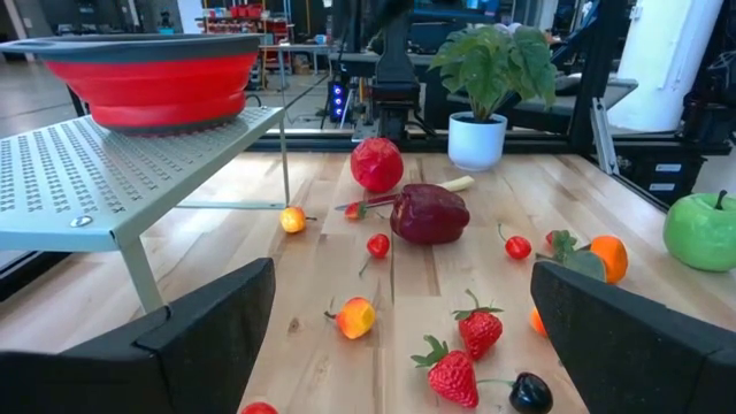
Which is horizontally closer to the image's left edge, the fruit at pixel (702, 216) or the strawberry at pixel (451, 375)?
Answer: the strawberry
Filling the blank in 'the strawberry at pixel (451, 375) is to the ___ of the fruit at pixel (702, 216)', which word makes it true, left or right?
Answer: left
